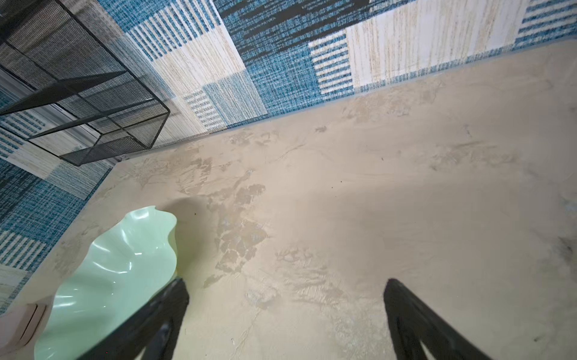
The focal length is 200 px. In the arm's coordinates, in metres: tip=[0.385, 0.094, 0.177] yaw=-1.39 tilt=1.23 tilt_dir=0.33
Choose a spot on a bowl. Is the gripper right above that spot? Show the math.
Bowl: at (119, 264)
Spot straight below the gripper: (345, 335)
Offset right in the image ≈ -0.376 m
Offset up in the image ≈ 0.111 m
Image right, in the arm's axes = (cos(yaw), sin(yaw)) = (cos(-1.39), sin(-1.39)) = (0.180, -0.984)
Image up, in the arm's axes = (-sin(yaw), cos(yaw)) = (0.984, 0.180)
Move = offset right × image right + offset up × image up = -0.376 × (0.180, -0.984) + 0.111 × (0.984, 0.180) = (0.042, 0.390) m
Target = tip + move = (0.385, 0.094) + (0.042, 0.390) = (0.427, 0.484) m
Distance to move = √(0.042² + 0.390²) = 0.392 m
Lined up (within 0.02 m)? 0.392 ≥ 0.02, so no
